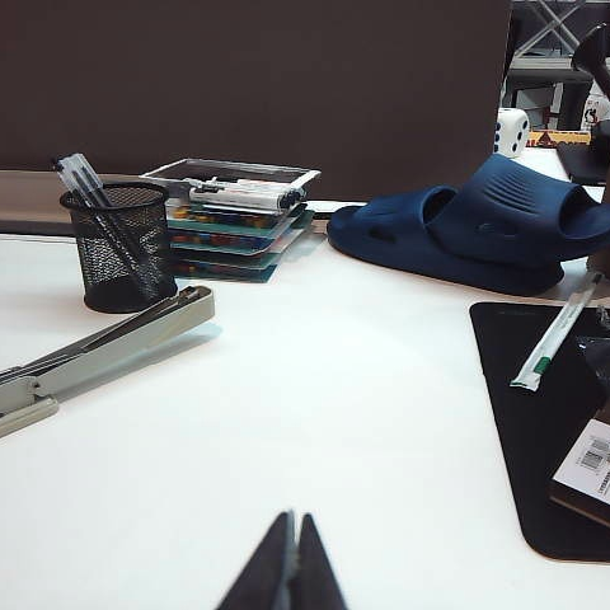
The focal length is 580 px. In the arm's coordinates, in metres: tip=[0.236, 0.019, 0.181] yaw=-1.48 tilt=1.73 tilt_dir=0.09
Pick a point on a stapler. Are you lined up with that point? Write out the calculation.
Stapler: at (57, 370)
Spot straight below the gripper: below the image
Gap right in the image ≈ -0.191 m
Gap up in the image ≈ 0.268 m
Image right, in the arm's axes = (cos(yaw), sin(yaw)) = (cos(-1.48), sin(-1.48)) = (0.091, -0.996)
Image up, in the arm's axes = (-sin(yaw), cos(yaw)) = (0.996, 0.091)
Move = gap right · image right + gap up · image up = -0.191 · (0.091, -0.996) + 0.268 · (0.996, 0.091) = (0.250, 0.215) m
New position = tip + move = (0.236, 0.019) + (0.250, 0.215) = (0.486, 0.234) m
Length of the move = √(0.250² + 0.215²) = 0.330 m
Lined up (within 0.02 m)? 0.330 ≥ 0.02, so no
